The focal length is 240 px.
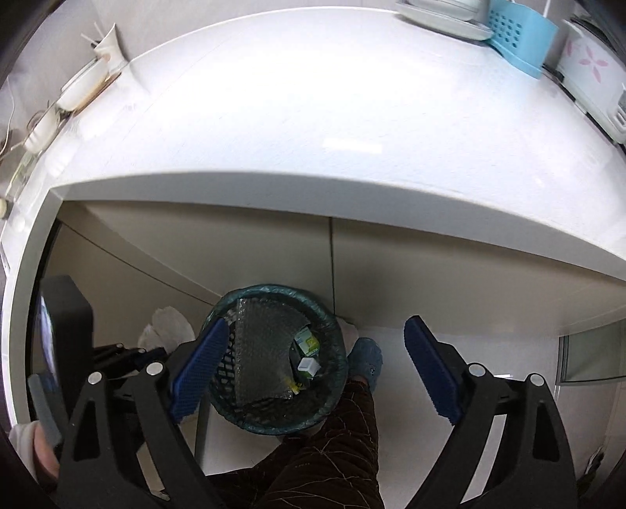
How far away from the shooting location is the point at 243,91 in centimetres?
15.4

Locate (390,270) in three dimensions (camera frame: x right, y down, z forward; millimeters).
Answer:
(79, 16, 257)

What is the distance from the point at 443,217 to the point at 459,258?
99 millimetres

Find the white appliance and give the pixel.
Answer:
(587, 67)

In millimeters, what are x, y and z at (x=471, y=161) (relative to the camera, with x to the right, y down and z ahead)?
(89, -55, 113)

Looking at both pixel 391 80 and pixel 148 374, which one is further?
pixel 391 80

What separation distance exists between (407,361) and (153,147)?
0.882 m

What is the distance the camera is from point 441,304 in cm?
34.6

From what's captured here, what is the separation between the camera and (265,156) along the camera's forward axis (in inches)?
4.79

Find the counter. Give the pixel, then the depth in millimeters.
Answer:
(313,129), 127 millimeters

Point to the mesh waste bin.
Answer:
[250,420]

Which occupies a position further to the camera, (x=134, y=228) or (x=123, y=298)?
(x=123, y=298)

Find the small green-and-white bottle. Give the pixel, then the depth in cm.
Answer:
(306, 342), 56.6 cm

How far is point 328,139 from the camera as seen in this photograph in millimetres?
123

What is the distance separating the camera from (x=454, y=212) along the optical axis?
0.373ft

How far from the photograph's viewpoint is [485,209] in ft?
0.342

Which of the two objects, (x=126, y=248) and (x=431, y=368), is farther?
(x=126, y=248)

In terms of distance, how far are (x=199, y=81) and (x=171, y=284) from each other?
527mm

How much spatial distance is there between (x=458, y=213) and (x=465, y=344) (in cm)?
78.9

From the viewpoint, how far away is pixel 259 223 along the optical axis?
0.219 m

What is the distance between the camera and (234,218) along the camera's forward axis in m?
0.218
